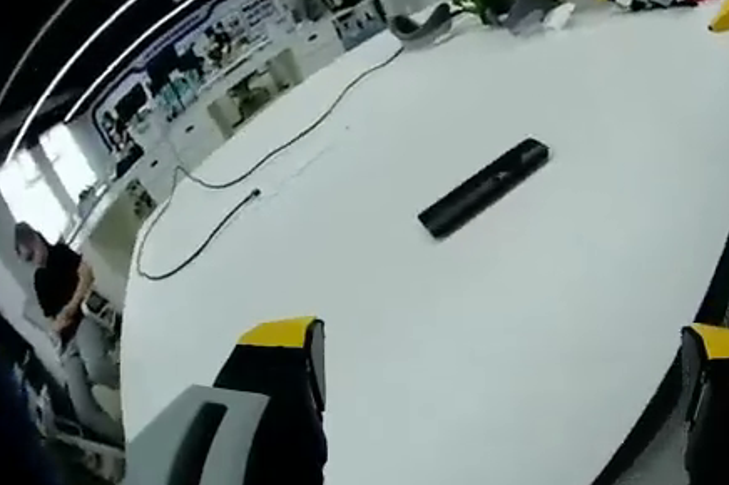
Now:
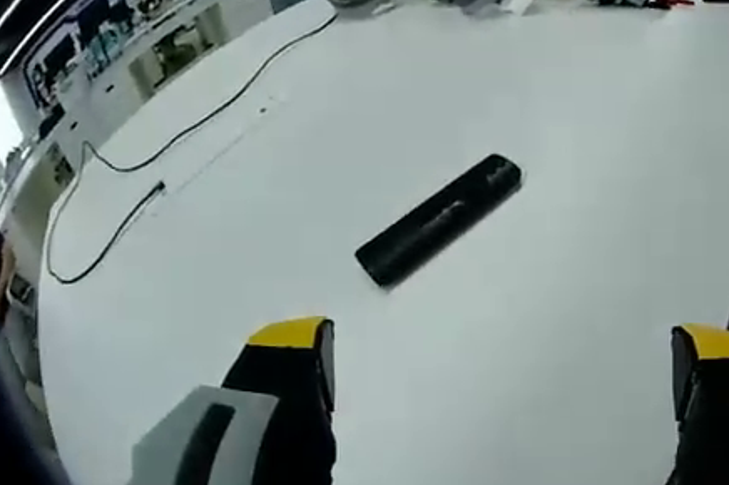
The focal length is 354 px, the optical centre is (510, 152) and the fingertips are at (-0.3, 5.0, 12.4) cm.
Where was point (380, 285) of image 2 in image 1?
[435, 236]
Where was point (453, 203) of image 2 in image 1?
[495, 175]
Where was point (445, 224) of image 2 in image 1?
[488, 190]
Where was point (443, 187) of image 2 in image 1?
[485, 166]
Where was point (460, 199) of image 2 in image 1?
[501, 172]
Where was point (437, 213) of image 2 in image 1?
[481, 183]
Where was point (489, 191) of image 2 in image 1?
[523, 166]
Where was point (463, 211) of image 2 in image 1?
[504, 179]
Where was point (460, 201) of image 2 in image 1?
[501, 173]
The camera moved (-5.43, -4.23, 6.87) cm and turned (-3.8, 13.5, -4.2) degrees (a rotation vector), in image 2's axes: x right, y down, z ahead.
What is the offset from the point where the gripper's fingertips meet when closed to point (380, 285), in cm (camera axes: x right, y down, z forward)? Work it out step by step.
In image 1: (435, 236)
Lens distortion: too large to triangulate
Estimated depth ≈ 22.4 cm
Right of the camera ≈ -9.1 cm
Down from the camera ≈ 9.3 cm
Offset = (right, down, depth) - fingertips = (-9.1, 9.3, 22.4) - (-0.3, 5.0, 12.4) = (-8.8, 4.3, 10.0) cm
Between the fingers? no
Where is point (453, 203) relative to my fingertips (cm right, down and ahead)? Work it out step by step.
In image 1: (495, 175)
Lens distortion: small
Without the rotation = (495, 175) rotated by (3.8, -13.5, 4.2) degrees = (408, 147)
Disparity in y = 147 - 203 = -56 px
Pixels from centre = 147 - 152 = -5 px
Depth = (focal length × move down - pixels from centre × move ahead) / disparity = (354 × (-4.23) - (-5) × 6.87) / (-56) = (-1497.42 - (-34.35)) / (-56) = -1463.07 / (-56) = 26.1 cm
Right of the camera = (x - centre x) × depth / focal length = (453 - 510) × 26.1 / 354 = -4.2 cm
Down from the camera = (y - centre y) × depth / focal length = (203 - 152) × 26.1 / 354 = 3.8 cm
Offset = (right, down, depth) - fingertips = (-4.2, 3.8, 26.1) - (-0.3, 5.0, 12.4) = (-3.9, -1.2, 13.7) cm
Between the fingers? no
